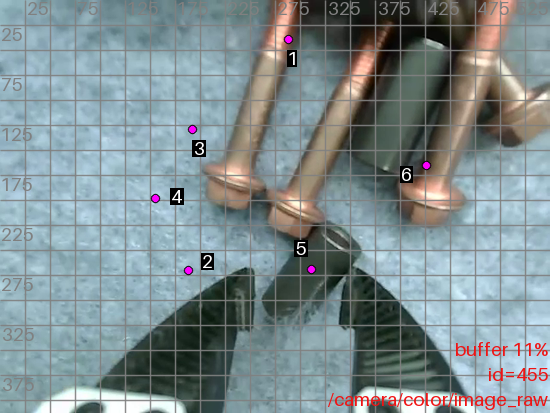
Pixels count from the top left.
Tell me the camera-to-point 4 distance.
134 millimeters.
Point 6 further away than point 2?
No.
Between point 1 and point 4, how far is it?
69 millimeters.
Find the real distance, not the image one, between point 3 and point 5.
59 millimeters.
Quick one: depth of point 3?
126 millimeters.
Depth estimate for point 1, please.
108 millimeters.
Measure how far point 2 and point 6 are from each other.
88 millimeters.
